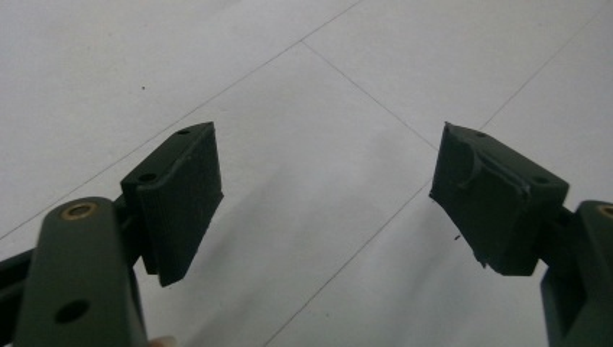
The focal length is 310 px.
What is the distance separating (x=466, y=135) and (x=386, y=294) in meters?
0.059

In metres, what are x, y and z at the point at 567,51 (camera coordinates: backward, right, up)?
(-0.154, 0.129, 0.061)

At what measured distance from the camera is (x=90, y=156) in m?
0.130

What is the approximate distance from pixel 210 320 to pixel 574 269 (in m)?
0.100

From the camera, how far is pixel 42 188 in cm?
12.3

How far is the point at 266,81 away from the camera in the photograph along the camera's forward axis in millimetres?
148

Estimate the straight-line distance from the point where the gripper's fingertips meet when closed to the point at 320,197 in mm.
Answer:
21

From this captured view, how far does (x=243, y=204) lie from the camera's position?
0.400 ft

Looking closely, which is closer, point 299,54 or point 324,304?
point 324,304

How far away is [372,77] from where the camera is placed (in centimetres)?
14.9

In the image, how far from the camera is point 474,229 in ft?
0.287

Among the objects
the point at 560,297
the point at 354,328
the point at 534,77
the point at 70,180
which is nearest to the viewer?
the point at 560,297

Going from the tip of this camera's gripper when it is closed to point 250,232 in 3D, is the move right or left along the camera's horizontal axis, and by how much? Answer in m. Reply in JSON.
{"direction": "left", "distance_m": 0.026}

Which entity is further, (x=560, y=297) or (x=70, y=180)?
(x=70, y=180)

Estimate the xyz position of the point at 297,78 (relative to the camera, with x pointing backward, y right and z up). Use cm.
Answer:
(-14.8, -0.5, 4.5)

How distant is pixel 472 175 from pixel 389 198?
1.59 inches

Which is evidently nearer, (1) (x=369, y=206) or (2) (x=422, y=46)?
(1) (x=369, y=206)

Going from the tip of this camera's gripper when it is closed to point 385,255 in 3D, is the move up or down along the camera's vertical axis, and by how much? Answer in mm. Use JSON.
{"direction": "down", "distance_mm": 34}

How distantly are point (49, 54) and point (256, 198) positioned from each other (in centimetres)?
13.1

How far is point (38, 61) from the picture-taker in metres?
0.152

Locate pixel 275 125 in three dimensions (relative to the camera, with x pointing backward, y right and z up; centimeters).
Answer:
(-13.7, -1.4, 2.1)

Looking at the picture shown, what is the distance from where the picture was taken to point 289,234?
0.383 feet

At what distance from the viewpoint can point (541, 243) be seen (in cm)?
7.4

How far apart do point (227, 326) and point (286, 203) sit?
0.047 metres

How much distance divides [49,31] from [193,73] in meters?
0.083

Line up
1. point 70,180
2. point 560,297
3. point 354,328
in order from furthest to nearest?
point 70,180, point 354,328, point 560,297

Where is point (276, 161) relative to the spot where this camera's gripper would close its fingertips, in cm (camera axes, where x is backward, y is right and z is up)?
(-2.2, -1.7, 0.1)
